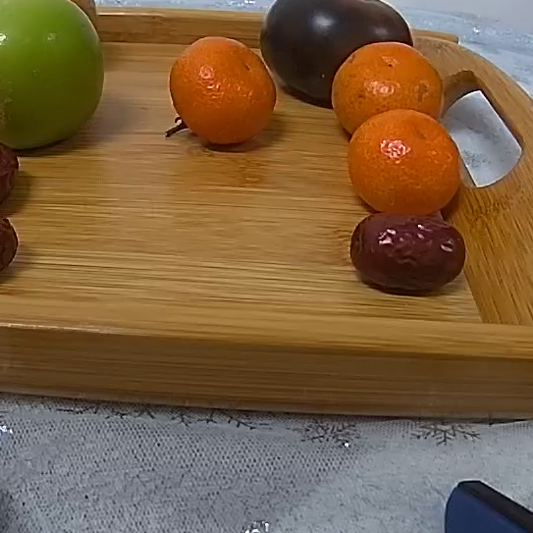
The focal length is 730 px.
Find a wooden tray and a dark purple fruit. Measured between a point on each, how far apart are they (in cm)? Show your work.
Wooden tray: pixel (177, 271), depth ≈ 20.2 cm
Dark purple fruit: pixel (400, 253), depth ≈ 18.9 cm
Difference in the image plane ≈ 6.0 cm
Depth difference = 20.2 - 18.9 = 1.3 cm
Distance = √(difference in the image plane² + depth difference²) = √(6.0² + 1.3²) = 6.1 cm
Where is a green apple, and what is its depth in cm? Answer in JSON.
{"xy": [24, 58], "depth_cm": 22.6}
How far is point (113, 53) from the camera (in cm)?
34.2
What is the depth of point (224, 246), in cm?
21.2
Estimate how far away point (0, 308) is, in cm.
15.7
